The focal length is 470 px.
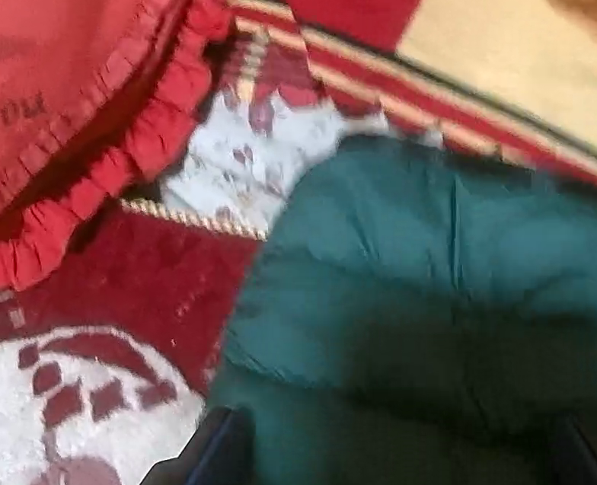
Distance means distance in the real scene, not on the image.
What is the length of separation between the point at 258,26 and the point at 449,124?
0.446 ft

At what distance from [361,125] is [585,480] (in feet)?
0.741

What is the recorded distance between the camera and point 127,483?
0.186m

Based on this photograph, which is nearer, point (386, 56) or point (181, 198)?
point (386, 56)

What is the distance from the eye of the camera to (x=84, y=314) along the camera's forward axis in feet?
0.905

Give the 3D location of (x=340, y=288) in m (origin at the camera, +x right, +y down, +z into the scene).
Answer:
(0.012, 0.013, 0.137)

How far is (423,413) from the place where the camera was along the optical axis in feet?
0.365

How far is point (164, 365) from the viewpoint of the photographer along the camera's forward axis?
0.241 m

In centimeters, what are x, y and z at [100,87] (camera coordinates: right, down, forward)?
(-12.8, -9.9, 26.8)

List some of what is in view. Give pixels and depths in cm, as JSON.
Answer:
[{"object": "teal quilted puffer jacket", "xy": [593, 336], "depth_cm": 11.0}]

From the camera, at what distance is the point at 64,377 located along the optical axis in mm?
244

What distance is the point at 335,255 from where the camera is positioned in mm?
143

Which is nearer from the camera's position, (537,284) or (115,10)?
(537,284)

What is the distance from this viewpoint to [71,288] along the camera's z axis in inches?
11.30

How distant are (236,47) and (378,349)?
0.233 m

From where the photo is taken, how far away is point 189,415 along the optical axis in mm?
212

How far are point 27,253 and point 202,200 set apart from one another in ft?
0.431

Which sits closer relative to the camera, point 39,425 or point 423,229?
point 423,229
